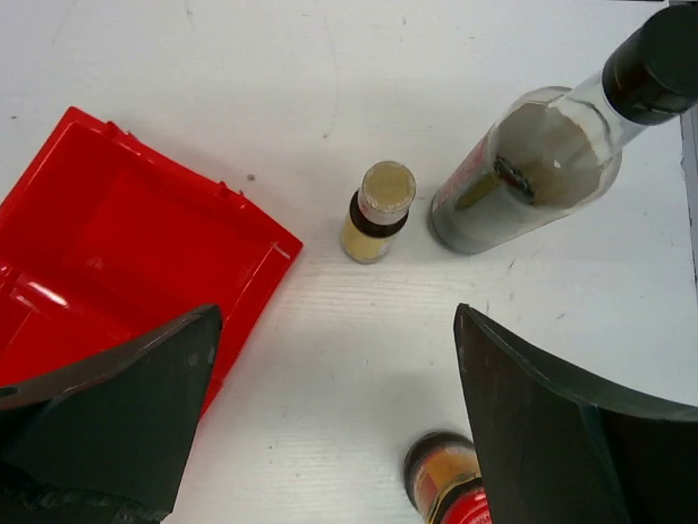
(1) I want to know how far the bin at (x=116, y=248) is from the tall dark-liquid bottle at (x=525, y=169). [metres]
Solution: 0.317
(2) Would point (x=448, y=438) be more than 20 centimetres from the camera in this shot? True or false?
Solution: True.
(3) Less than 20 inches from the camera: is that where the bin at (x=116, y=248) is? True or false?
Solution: True.
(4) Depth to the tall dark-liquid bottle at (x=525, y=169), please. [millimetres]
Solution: 209
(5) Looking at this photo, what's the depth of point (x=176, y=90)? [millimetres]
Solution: 385
